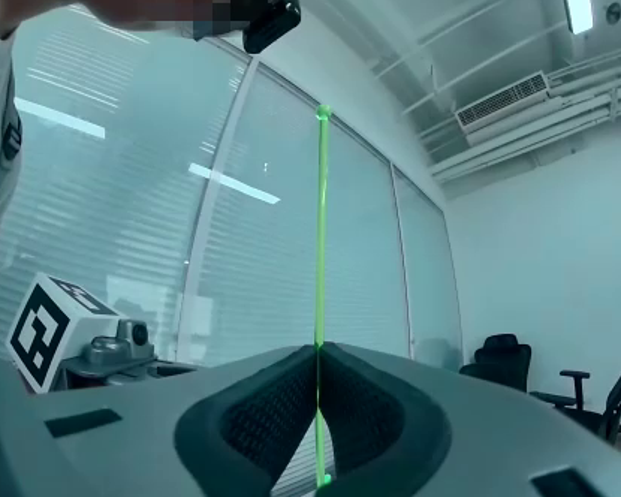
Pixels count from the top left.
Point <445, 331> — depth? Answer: 149.5cm.
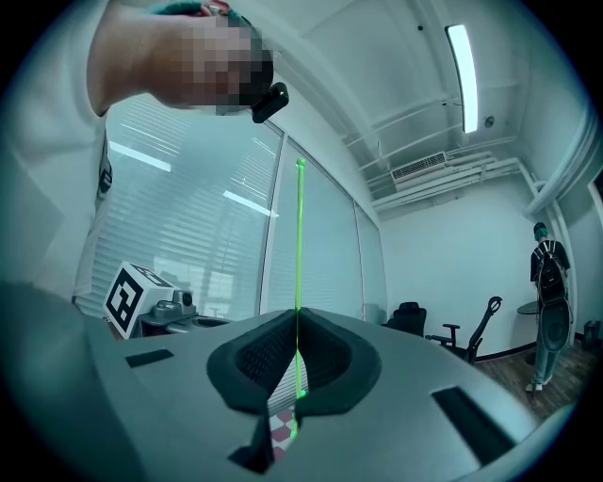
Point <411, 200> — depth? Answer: 202.5cm.
